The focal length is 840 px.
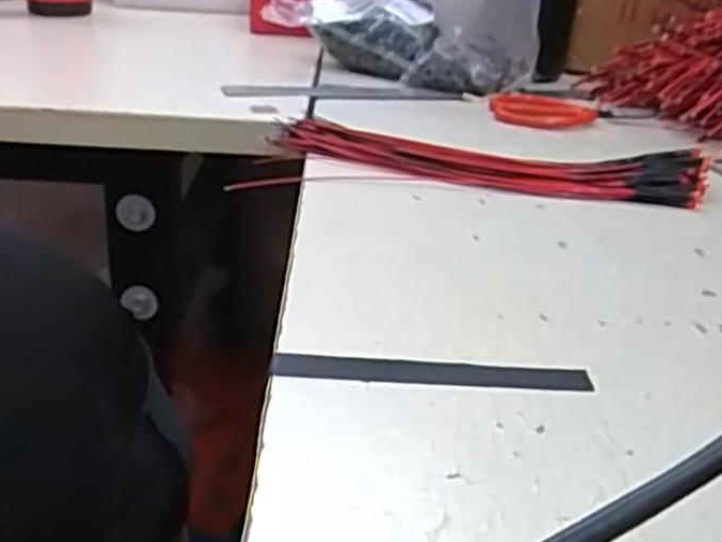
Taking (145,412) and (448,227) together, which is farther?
(448,227)

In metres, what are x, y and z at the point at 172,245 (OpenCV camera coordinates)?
(-0.153, -0.021, 0.685)

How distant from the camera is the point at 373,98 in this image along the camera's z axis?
2.278 ft

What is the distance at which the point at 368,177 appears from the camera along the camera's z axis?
1.650 ft

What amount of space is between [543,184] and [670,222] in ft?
0.250

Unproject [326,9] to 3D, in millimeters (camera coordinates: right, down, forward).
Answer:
(-29, -217, 696)

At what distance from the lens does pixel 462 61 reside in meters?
0.723

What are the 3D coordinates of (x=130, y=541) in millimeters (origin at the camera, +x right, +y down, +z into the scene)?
(-105, 123, 383)

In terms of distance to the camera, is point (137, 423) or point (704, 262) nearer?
point (137, 423)

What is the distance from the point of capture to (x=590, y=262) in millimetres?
411

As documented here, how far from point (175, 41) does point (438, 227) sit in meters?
0.596

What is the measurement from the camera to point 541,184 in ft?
1.656

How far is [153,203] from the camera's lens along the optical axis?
2.153 ft

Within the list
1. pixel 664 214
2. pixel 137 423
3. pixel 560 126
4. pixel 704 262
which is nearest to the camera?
pixel 137 423

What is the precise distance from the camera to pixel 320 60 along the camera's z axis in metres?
0.808

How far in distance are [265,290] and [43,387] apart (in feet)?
2.213

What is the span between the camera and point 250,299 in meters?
1.060

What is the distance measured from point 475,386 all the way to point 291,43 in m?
0.656

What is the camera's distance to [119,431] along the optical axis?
37.8 cm

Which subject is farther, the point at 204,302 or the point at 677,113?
the point at 204,302

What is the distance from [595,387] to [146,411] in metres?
0.202

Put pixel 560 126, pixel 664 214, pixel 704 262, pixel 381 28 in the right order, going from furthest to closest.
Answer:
1. pixel 381 28
2. pixel 560 126
3. pixel 664 214
4. pixel 704 262

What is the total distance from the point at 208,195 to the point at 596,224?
61.4 centimetres
